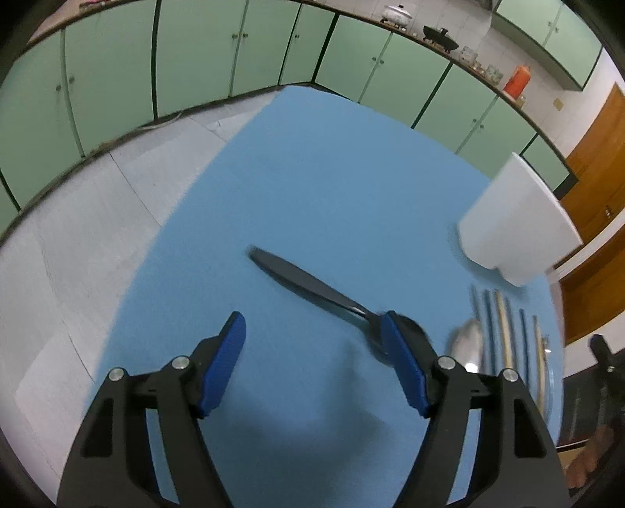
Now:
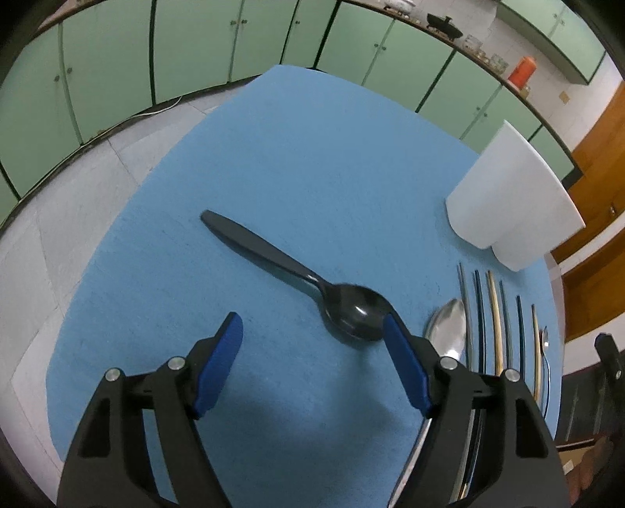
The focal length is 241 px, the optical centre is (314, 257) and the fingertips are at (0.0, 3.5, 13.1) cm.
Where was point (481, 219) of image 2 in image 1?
[490, 243]
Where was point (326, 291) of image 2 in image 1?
[372, 321]
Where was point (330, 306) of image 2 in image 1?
[375, 335]
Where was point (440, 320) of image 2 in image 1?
[460, 338]
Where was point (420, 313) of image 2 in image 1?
[442, 332]
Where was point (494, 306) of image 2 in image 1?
[502, 322]
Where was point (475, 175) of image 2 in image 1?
[485, 203]
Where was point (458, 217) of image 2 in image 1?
[469, 241]
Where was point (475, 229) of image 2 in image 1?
[484, 252]
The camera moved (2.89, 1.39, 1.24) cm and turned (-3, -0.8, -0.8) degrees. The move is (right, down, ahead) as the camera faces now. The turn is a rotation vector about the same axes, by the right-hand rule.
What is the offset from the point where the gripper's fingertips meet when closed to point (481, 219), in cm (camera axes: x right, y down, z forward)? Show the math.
Match in image 1: (490, 243)
Lens distortion: too large to triangulate
Depth by eye ≈ 19.6 cm
Right of the camera ≈ 16.6 cm
Down from the camera ≈ -3.8 cm
Offset = (right, down, depth) - fingertips = (16.6, -3.8, 19.6) - (0.0, 3.5, 13.1) = (16.6, -7.3, 6.5) cm
Between the fingers? no
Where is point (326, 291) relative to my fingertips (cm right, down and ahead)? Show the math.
Match in image 1: (372, 321)
Lens distortion: small
Corrected for the turn = (372, 321) rotated by (3, 0.8, 0.8) degrees = (374, 309)
Parallax in x = 374 - 326 = 48 px
Pixels from centre = 374 - 314 = 60 px
Depth = (focal length · move right - pixels from centre · move ahead) / parallax = (241 · 2.89 - 60 · 1.24) / 48 = (696.49 - 74.4) / 48 = 622.09 / 48 = 13.0 cm
Right of the camera = (x - centre x) · depth / focal length = (326 - 314) · 13.0 / 241 = 0.6 cm
Down from the camera = (y - centre y) · depth / focal length = (291 - 257) · 13.0 / 241 = 1.8 cm
Offset = (right, down, depth) - fingertips = (0.6, 1.8, 13.0) - (0.0, 3.5, 13.1) = (0.6, -1.7, -0.1) cm
Between the fingers? maybe
